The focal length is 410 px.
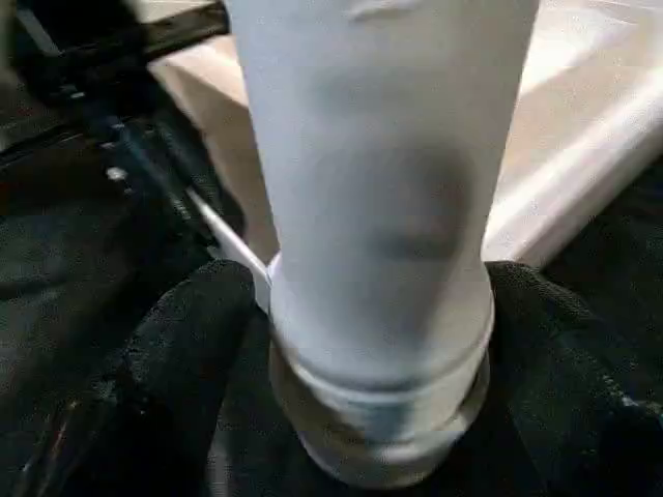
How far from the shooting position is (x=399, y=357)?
0.221 feet

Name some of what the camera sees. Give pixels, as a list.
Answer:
- leg (377, 207)

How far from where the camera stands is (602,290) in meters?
0.167

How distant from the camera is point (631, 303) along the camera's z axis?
0.531 ft

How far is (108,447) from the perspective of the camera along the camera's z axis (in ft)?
0.164

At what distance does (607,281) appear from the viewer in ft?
0.558

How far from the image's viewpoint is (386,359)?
67 mm

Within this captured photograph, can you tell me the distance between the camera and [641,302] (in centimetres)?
16.2

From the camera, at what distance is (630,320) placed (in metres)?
0.156
